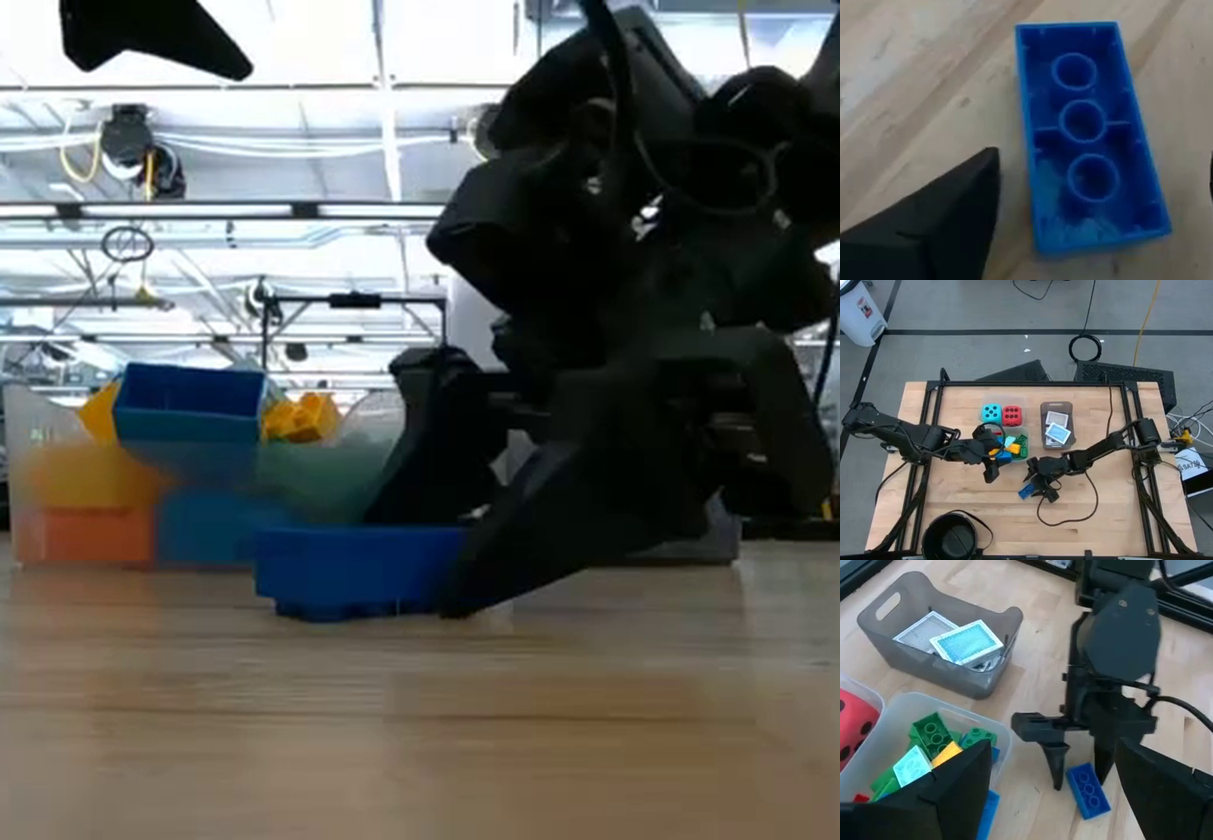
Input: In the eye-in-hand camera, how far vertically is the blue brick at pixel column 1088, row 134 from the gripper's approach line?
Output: 1.0 cm up
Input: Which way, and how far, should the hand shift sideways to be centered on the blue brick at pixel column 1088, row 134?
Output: 0.6 cm left
